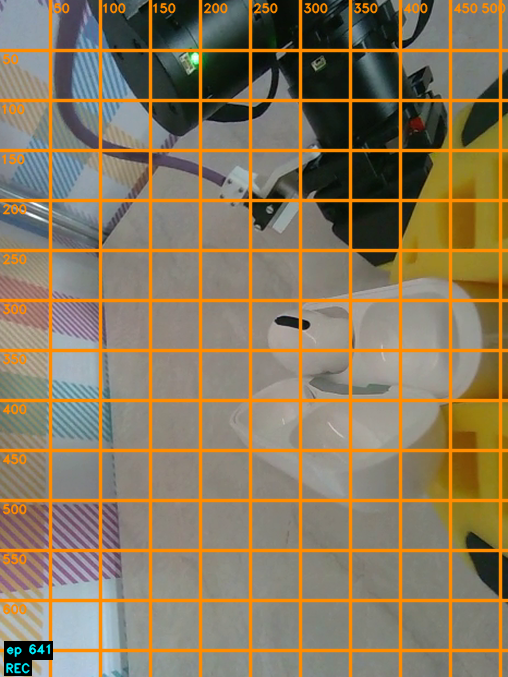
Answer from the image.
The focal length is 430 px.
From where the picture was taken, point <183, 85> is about 185 millimeters away.
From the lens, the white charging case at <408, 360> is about 73 millimeters away.
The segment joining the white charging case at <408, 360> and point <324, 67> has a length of 201 millimeters.
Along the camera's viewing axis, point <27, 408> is 552 millimeters out.
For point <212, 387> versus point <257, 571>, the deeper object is point <212, 387>.
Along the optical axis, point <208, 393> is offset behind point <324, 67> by 234 millimeters.
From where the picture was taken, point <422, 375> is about 70 millimeters away.
